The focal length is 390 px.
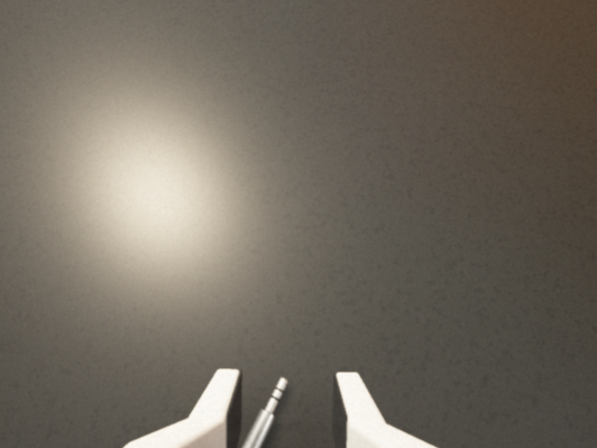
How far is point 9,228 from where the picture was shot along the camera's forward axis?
0.184 meters

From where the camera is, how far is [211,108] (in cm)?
22.8

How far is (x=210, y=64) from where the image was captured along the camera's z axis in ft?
0.806

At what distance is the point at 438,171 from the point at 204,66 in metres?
0.155

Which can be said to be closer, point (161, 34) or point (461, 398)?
point (461, 398)

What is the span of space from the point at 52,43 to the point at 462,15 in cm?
27.9

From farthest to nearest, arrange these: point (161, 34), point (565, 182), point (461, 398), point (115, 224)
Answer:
point (161, 34) > point (565, 182) > point (115, 224) > point (461, 398)

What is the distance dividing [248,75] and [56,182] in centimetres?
12.6

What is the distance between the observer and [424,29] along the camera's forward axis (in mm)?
273

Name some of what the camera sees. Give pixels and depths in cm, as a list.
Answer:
- plug (259,431): 14.4 cm

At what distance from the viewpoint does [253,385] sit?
0.158 metres

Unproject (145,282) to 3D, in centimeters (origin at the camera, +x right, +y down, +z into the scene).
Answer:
(-7.0, 2.7, 17.6)

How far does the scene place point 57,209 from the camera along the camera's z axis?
0.191 m

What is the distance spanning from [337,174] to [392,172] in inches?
1.19

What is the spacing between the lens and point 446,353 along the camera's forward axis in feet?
0.555

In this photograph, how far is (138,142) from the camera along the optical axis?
0.700 feet

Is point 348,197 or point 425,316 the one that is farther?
point 348,197

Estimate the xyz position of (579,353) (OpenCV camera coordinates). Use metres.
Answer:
(0.122, 0.056, 0.173)
